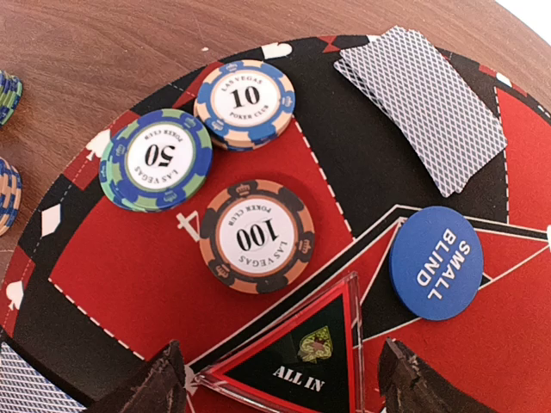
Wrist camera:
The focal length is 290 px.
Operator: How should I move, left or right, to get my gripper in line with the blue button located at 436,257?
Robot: Right.
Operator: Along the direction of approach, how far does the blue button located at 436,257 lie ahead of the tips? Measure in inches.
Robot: 1.1in.
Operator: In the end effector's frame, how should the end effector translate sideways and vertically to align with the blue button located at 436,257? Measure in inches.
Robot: Right 2.5in, up 0.9in.
